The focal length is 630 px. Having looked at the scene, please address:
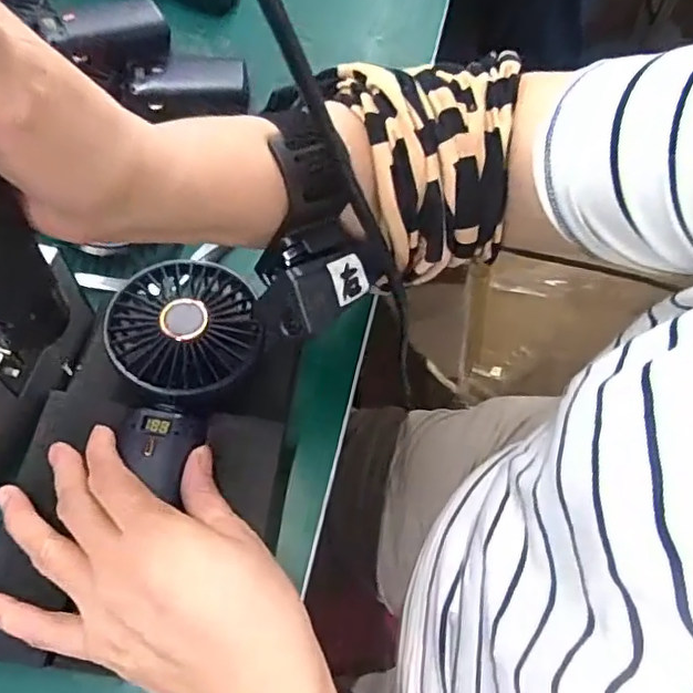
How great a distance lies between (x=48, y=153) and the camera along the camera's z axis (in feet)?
0.596

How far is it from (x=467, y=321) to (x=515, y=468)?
339mm

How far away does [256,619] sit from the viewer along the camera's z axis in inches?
10.06

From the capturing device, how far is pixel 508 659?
0.287m

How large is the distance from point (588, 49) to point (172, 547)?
1.591 metres

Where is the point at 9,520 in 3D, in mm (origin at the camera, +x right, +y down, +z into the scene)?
(-159, 82, 289)

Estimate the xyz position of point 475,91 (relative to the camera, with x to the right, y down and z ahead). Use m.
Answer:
(0.064, -0.126, 0.319)

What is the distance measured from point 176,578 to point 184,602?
0.010 metres

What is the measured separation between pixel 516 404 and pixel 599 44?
130.8 centimetres

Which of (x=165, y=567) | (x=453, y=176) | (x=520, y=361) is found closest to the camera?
(x=165, y=567)

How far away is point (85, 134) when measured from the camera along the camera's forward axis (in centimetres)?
18.8

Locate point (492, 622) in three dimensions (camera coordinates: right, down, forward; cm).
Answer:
(7.2, 13.6, 31.0)

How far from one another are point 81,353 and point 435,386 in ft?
1.403

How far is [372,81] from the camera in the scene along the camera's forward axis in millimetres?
298

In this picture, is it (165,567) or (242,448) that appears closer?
(165,567)

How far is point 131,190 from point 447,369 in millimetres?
534

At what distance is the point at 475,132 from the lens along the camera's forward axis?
0.311 m

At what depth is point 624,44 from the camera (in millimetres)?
1571

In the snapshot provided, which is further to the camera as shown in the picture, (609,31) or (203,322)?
(609,31)

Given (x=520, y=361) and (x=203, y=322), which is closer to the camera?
(x=203, y=322)

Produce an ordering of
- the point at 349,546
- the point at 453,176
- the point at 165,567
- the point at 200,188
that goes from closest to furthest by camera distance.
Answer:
1. the point at 200,188
2. the point at 165,567
3. the point at 453,176
4. the point at 349,546

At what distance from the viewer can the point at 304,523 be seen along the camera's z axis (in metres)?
0.355

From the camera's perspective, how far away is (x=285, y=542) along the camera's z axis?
1.139 ft
